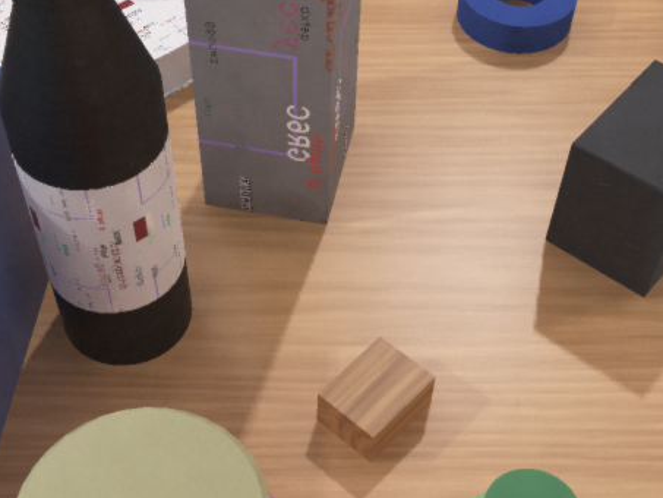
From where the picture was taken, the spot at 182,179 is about 55.9 centimeters away.
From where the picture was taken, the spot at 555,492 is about 33.2 centimeters away.
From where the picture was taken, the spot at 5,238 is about 45.0 centimeters away.
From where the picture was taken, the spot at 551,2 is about 62.6 centimeters away.
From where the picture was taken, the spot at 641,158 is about 48.1 centimeters away.
